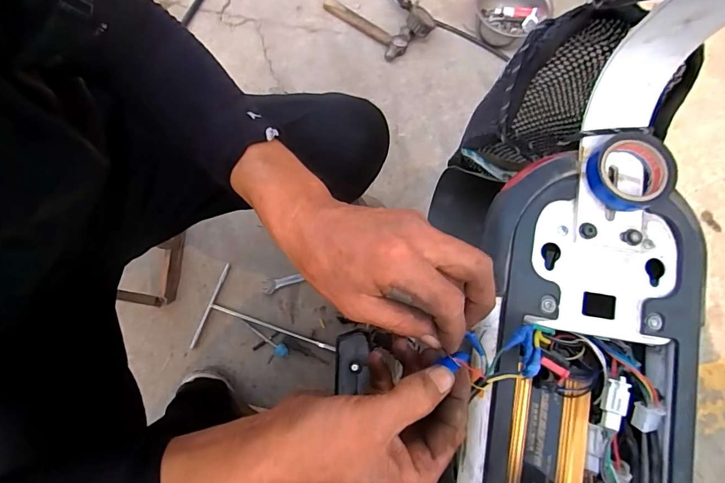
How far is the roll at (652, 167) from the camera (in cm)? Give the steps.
Edges: (584, 171), (677, 171)
True size ≈ 7.0 cm
Size in the image = 677 − 584 = 93 px
Focal length ≈ 410 px
Depth = focal length × true size / size in the image = 410 × 7.0 / 93 = 30.9 cm
